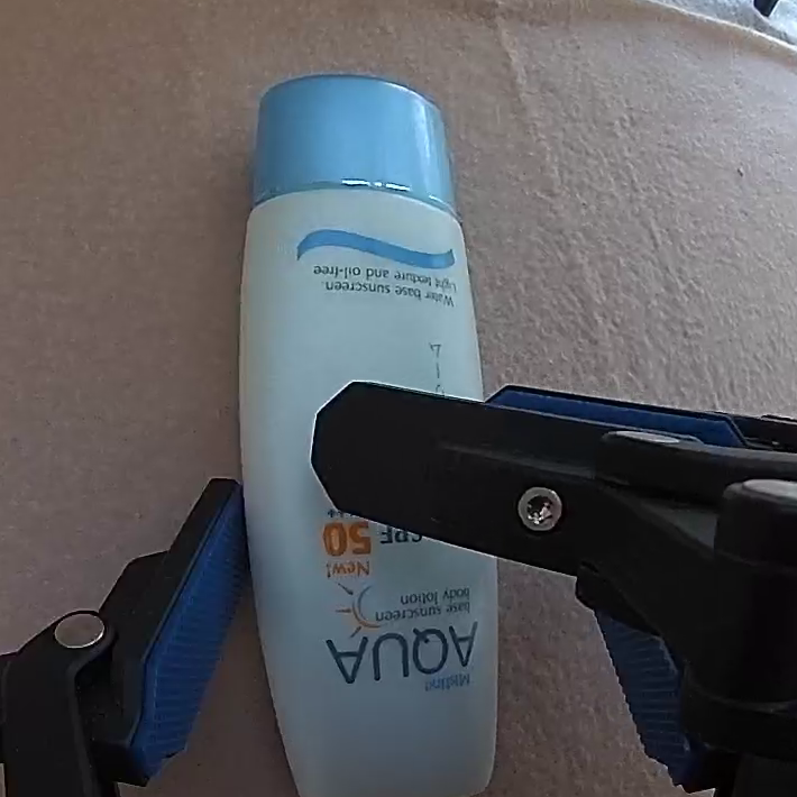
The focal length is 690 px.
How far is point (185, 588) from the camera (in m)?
0.083
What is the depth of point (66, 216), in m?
0.122
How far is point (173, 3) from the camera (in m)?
0.152
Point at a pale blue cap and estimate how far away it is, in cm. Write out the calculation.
Position in the image: (372, 133)
Edges: (256, 137), (445, 146)
Apparent span = sqrt((445 - 256)**2 + (146 - 137)**2) = 189 px
True span ~ 3.7 cm
Distance = focal length * true span / apparent span = 690 * 3.7 / 189 = 13.5 cm
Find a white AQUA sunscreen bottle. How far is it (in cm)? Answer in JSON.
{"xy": [372, 619], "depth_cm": 9.5}
